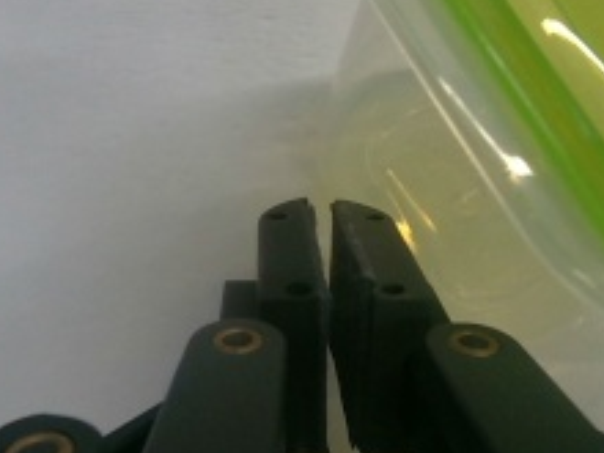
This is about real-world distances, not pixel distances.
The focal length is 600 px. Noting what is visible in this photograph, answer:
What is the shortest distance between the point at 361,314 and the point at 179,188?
75 millimetres

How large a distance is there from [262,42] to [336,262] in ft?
0.300

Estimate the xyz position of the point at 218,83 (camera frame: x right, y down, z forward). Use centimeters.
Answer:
(-2.3, -3.8, 16.1)

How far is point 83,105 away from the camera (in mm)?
146

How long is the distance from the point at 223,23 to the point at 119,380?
102mm

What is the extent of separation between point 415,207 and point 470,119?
0.093 feet

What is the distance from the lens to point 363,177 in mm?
163

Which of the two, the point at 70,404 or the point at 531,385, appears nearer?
the point at 531,385

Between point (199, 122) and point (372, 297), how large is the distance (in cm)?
8.9

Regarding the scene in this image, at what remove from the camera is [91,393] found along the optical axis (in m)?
0.120

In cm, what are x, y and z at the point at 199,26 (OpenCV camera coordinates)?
(-2.8, -5.5, 16.7)

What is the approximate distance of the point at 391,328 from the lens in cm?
8.1

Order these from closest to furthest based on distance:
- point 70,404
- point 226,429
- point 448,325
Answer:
point 226,429 → point 448,325 → point 70,404

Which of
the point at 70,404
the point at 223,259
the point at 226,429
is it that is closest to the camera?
the point at 226,429

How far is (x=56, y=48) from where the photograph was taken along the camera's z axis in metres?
0.150

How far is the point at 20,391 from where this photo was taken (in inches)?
4.56

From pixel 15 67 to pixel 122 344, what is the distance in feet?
0.240

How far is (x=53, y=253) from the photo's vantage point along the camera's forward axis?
129mm

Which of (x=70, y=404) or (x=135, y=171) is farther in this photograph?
(x=135, y=171)

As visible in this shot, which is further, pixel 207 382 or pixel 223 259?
pixel 223 259

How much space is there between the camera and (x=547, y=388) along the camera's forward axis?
0.219 ft

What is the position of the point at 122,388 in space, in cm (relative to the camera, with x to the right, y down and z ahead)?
(-3.8, 3.4, 12.2)

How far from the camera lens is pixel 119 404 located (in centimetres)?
12.0
